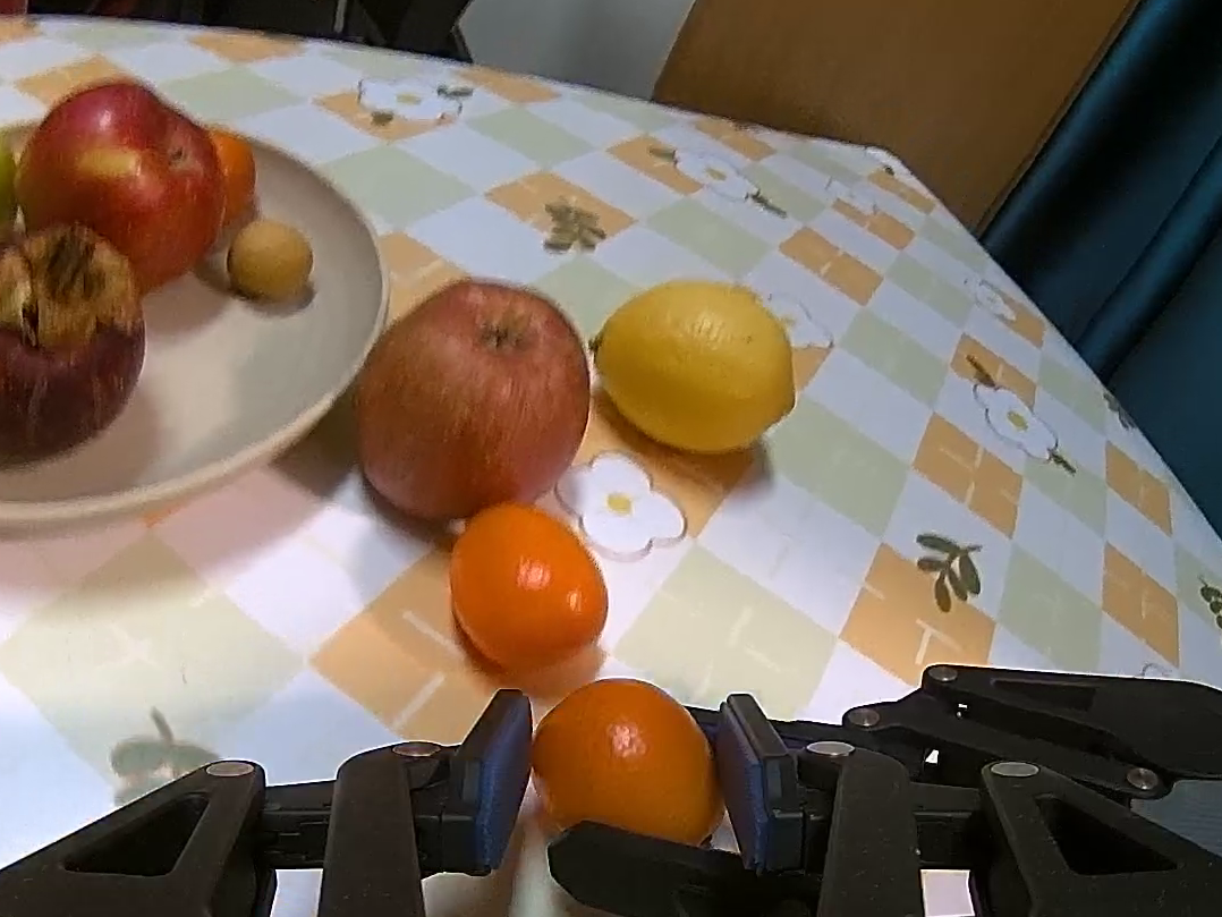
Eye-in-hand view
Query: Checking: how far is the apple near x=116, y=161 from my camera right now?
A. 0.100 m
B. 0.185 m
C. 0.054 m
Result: B
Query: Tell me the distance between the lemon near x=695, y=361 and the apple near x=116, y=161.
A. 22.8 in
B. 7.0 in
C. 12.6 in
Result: B
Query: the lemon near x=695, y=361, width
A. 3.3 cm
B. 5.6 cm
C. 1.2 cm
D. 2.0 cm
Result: B
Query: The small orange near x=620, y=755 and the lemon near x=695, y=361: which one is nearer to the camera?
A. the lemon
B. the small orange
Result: B
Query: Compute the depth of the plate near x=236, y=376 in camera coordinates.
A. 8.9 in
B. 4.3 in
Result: A
